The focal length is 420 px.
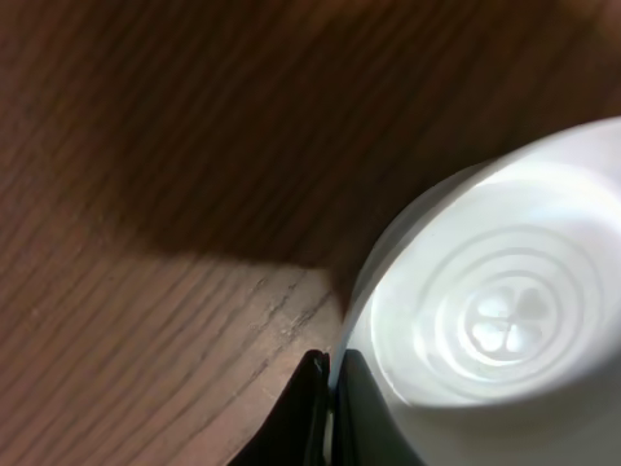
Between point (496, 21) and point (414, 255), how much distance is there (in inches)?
2.47

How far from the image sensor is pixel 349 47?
0.341 ft

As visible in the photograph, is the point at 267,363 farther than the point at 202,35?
Yes

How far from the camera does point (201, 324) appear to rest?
0.410 feet

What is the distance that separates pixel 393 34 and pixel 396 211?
4.5 centimetres

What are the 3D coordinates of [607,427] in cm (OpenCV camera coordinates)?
(9.1, 6.0, 12.4)

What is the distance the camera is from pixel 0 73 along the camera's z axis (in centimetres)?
10.6

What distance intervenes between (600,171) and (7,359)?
0.579 feet

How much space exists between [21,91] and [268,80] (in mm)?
62

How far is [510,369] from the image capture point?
124 millimetres

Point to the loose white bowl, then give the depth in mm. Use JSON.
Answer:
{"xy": [538, 285], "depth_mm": 116}

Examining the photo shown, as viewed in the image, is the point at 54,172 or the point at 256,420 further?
the point at 256,420

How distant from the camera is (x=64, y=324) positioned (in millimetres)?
125

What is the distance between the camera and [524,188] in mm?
108

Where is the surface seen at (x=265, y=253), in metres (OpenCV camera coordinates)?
(-0.012, 0.006, 0.119)

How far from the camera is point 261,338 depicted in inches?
4.98

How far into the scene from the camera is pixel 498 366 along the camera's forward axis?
12.4 centimetres
